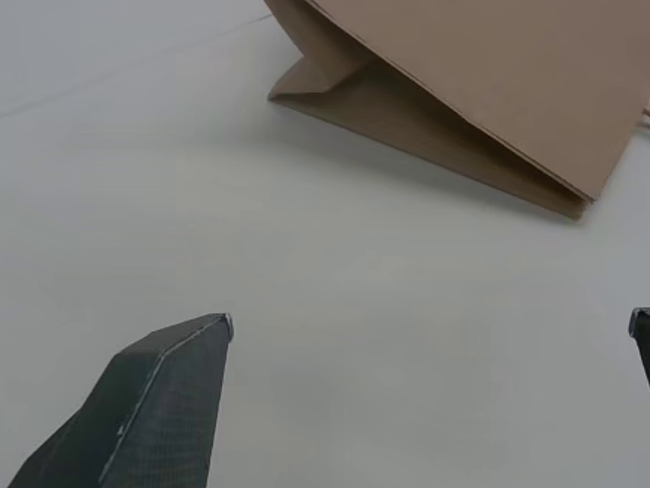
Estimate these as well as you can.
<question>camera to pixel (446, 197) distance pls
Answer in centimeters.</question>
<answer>That's 22.9 cm.</answer>
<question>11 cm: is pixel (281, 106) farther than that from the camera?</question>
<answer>yes</answer>
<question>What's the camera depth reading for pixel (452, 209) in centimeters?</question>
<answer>The depth is 22.5 cm.</answer>
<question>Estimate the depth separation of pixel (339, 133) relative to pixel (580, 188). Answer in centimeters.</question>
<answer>Approximately 5.9 cm.</answer>
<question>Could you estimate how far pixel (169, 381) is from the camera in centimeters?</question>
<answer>7.3 cm or so.</answer>
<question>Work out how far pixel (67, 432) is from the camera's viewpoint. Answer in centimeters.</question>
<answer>6.3 cm from the camera.</answer>
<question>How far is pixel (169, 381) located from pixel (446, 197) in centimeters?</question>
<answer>My estimate is 17.4 cm.</answer>
